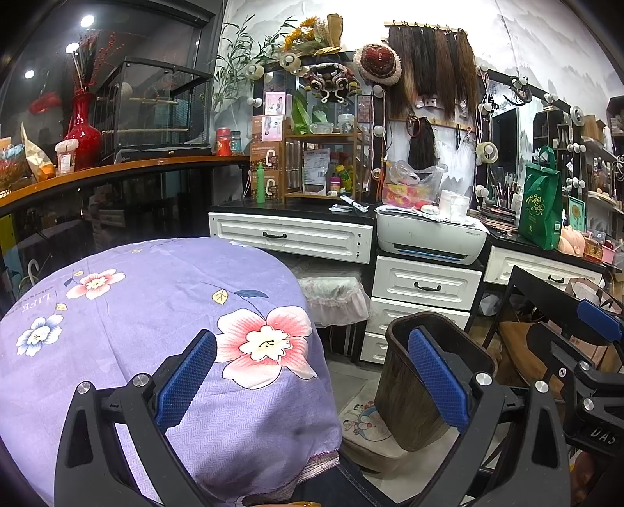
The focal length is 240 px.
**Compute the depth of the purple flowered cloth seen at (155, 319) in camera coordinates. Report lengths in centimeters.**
29.6 cm

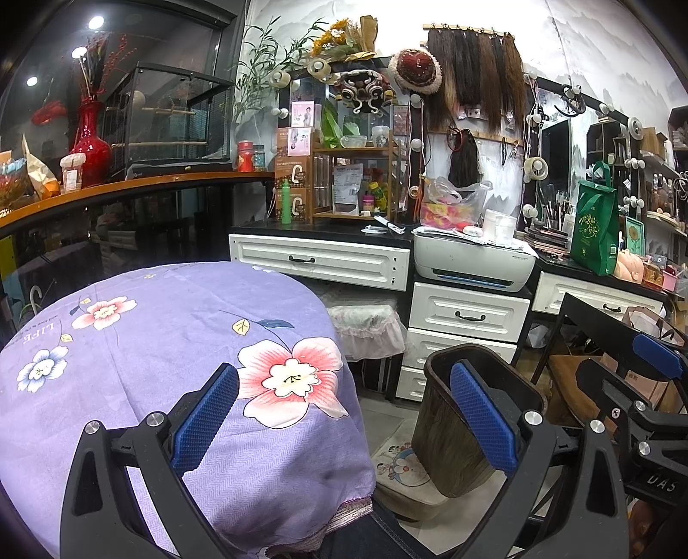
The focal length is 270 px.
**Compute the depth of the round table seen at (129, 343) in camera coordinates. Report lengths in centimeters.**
29.6 cm

